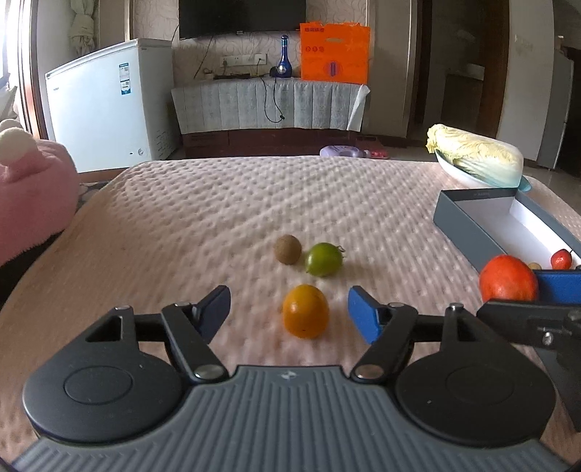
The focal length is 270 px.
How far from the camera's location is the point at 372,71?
1706mm

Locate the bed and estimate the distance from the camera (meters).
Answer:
(218, 203), 0.325 meters

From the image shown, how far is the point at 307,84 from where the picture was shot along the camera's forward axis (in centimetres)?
144.8

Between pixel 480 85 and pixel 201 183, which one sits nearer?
pixel 201 183

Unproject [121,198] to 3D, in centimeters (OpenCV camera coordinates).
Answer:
(-24.5, -4.3, 33.9)

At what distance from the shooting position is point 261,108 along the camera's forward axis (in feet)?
5.061

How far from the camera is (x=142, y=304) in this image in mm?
192

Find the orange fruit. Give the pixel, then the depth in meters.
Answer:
(306, 311), 0.161 meters

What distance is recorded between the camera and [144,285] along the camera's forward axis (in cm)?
20.9

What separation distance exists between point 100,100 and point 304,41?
128.7cm

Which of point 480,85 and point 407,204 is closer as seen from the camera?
point 407,204

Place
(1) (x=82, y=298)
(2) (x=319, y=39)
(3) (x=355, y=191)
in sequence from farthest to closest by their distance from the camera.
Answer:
(2) (x=319, y=39) > (3) (x=355, y=191) > (1) (x=82, y=298)

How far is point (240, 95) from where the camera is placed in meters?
1.496

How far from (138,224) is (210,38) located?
77.16 inches

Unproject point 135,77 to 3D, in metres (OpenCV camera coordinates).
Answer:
(-0.879, -0.857, 1.185)

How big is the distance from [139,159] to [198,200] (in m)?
1.475

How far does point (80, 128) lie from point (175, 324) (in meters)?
1.933

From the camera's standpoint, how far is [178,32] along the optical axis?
151.8cm

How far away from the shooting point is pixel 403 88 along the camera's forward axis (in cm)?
177.4
